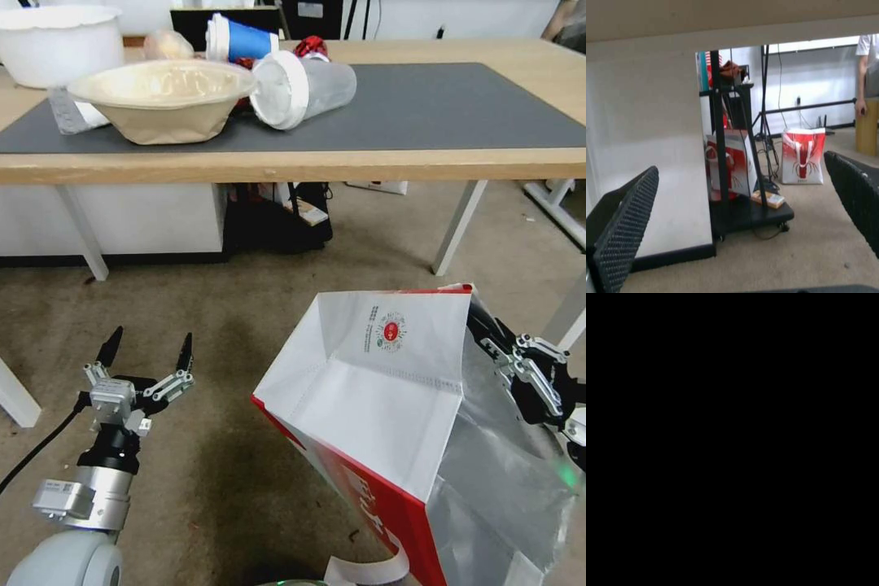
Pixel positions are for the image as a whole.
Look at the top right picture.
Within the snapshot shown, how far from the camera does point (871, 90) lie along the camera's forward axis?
6.230 feet

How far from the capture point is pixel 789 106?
10.175 ft

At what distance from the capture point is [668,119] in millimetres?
799

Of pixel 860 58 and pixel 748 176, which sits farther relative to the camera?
pixel 860 58

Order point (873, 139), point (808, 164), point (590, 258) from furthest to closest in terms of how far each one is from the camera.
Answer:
1. point (873, 139)
2. point (808, 164)
3. point (590, 258)

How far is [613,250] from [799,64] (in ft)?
10.72

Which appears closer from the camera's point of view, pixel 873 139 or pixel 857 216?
pixel 857 216

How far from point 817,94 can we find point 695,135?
9.152ft

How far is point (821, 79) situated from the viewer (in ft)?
10.21

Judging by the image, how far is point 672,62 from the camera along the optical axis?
0.77 metres

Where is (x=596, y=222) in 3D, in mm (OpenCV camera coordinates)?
(-54, 22, 76)

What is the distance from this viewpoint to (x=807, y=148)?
1.43 meters

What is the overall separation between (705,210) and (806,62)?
8.977ft

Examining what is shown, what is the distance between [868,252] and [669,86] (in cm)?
96.1

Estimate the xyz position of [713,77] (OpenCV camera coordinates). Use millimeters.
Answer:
(-89, -235, 923)

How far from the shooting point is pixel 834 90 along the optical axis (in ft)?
10.39

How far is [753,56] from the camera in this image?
2826 mm

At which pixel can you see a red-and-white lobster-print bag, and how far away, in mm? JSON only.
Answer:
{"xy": [802, 156], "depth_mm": 1441}
